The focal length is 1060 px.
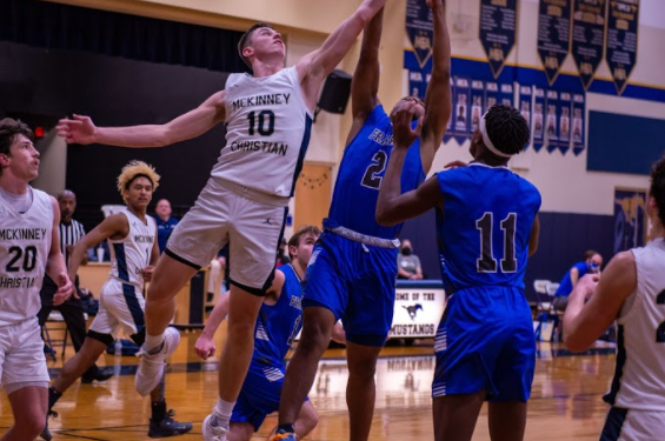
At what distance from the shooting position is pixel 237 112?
5.35m

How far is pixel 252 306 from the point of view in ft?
17.6

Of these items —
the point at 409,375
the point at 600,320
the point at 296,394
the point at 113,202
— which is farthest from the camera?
the point at 113,202

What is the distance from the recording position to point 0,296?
489 cm

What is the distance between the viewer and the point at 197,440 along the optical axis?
788cm

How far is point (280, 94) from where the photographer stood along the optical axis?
17.5ft

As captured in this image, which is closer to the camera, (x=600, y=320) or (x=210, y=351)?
(x=600, y=320)

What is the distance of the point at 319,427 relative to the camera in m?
8.69

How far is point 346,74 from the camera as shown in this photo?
1809 cm

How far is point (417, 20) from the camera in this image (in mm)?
20433

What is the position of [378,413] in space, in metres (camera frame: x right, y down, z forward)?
(0.41, 1.74, 9.62)

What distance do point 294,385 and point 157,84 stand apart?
18269 mm

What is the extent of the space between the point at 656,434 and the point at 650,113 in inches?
885

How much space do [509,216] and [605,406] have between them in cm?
685

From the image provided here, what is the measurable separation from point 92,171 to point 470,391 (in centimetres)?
1900

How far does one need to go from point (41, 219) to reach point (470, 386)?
7.29 feet

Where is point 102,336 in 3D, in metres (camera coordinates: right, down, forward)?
(-1.72, 0.87, 7.91)

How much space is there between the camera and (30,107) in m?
21.1

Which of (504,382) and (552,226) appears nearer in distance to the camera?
(504,382)

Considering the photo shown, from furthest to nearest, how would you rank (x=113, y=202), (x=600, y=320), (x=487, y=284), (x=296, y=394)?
(x=113, y=202), (x=296, y=394), (x=487, y=284), (x=600, y=320)

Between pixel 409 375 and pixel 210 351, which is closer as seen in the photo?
pixel 210 351

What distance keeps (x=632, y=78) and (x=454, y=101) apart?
555 cm

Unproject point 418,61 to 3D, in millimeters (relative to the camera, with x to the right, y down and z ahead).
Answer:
(1656, -3066, 20503)
